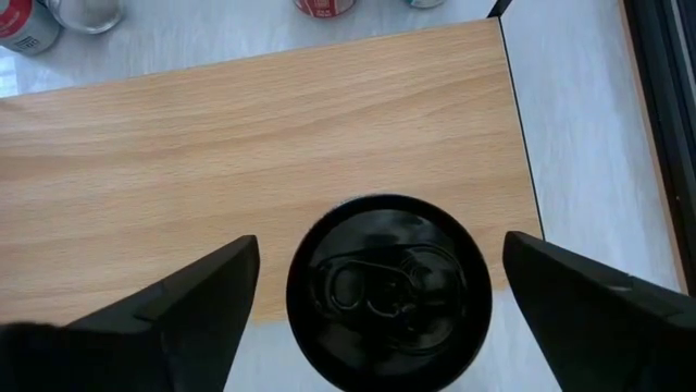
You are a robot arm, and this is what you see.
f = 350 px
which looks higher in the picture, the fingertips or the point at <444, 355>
The fingertips are higher in the picture.

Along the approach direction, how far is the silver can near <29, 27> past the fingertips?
The forward distance from the fingertips along the gripper's axis to the silver can near <29, 27> is 0.228 m.

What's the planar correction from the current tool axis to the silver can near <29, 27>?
The sideways and vertical offset from the gripper's axis to the silver can near <29, 27> is 0.277 m left and 0.085 m up.

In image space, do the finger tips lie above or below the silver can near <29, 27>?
In the picture, the finger tips are below the silver can near <29, 27>.

